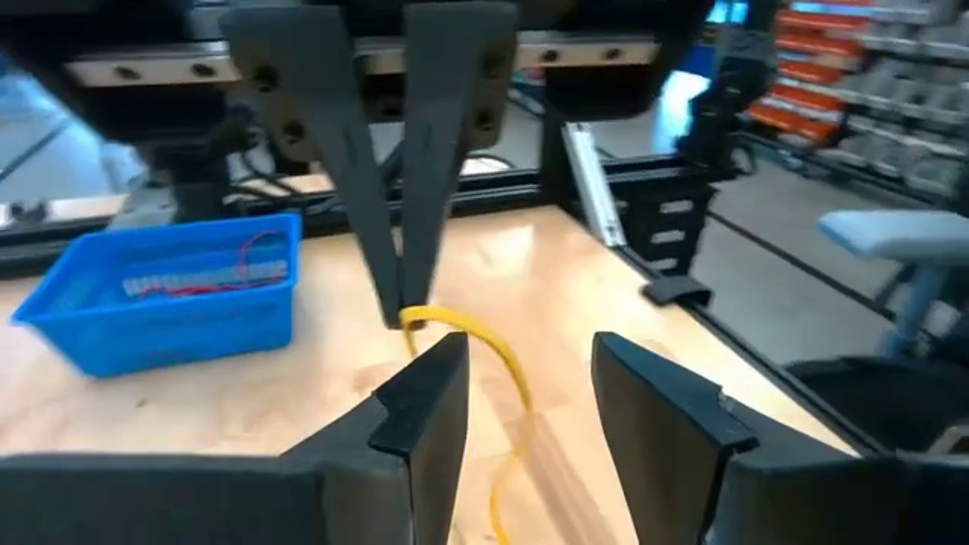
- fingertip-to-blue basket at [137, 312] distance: 28 centimeters
